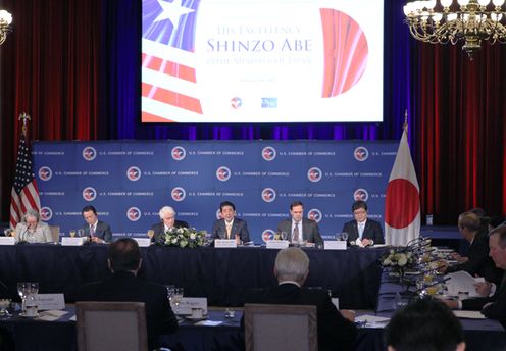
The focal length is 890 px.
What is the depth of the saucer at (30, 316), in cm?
494.9
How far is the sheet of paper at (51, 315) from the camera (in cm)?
499.2
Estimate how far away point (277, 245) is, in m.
8.320
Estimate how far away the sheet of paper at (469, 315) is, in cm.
473.8
